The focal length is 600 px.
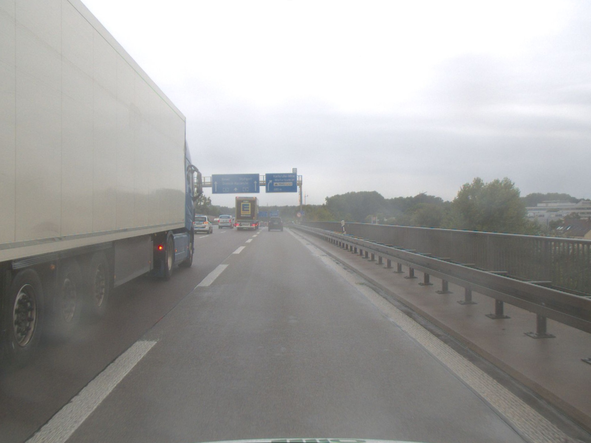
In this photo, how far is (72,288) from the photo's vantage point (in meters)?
7.38

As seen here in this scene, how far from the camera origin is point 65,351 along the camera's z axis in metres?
6.39

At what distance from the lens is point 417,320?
8.42 metres

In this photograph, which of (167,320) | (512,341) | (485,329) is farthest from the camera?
(167,320)

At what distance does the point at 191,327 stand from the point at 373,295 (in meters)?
4.22

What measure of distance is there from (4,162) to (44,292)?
174 cm

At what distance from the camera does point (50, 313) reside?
638cm

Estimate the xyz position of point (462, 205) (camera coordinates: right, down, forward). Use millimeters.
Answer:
(18742, -1777, 67285)

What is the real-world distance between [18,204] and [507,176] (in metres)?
66.5

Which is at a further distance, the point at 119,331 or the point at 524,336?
the point at 119,331

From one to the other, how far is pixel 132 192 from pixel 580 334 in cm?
685

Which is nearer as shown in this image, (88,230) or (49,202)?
(49,202)

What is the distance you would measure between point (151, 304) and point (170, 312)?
923 mm

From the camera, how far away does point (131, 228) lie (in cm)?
978

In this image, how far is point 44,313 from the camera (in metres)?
6.33

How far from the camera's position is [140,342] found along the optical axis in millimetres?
6811

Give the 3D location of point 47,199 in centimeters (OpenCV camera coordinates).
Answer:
(-254, -21, 607)

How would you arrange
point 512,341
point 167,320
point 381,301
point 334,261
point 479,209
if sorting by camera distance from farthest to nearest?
point 479,209, point 334,261, point 381,301, point 167,320, point 512,341

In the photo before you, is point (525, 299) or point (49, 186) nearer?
point (49, 186)

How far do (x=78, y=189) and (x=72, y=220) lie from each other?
384 millimetres

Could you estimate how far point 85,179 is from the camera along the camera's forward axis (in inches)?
289

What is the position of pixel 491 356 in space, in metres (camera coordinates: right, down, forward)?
(2.02, 1.33, 6.19)

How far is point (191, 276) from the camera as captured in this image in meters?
14.3
